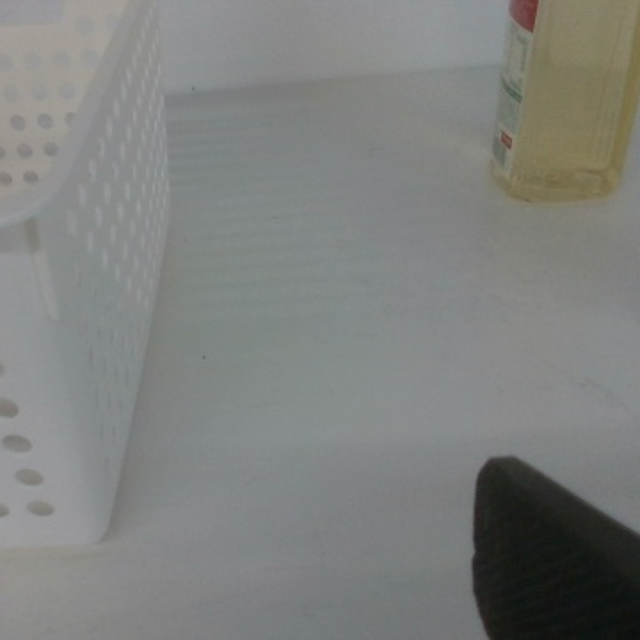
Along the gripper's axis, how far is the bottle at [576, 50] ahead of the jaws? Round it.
It's 0.30m.

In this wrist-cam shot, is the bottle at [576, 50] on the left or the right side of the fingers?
Hmm, right.

